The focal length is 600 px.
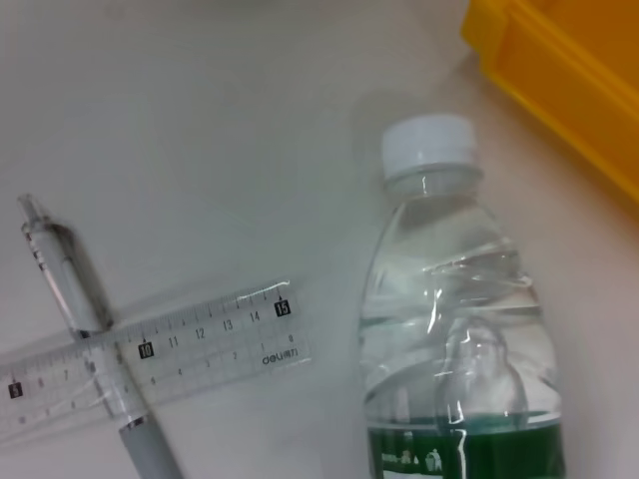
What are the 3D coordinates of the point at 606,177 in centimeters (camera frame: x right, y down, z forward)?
(10.4, -2.4, 22.7)

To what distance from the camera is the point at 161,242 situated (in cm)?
22.7

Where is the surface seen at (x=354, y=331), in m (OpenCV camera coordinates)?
(0.010, 0.033, 0.218)

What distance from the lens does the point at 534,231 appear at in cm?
22.4

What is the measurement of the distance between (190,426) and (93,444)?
0.110ft

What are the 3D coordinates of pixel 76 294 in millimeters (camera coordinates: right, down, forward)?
(-89, 19, 218)

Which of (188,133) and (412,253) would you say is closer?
(412,253)

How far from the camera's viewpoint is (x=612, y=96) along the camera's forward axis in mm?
176

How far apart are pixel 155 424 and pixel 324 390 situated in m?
0.06

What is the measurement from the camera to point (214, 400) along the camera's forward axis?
213 mm

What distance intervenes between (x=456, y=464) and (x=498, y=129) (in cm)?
12.8

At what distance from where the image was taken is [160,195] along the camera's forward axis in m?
0.23

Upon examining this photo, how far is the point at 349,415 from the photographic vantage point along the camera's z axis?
0.21 metres

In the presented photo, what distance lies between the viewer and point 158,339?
0.705 ft

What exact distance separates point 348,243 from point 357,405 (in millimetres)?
58

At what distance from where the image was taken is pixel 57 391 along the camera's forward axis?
0.698 feet

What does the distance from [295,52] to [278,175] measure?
0.168 ft

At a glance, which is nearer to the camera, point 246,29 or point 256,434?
point 256,434

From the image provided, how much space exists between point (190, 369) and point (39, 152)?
0.10 m

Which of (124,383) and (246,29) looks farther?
(246,29)

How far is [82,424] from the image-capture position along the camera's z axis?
211 mm
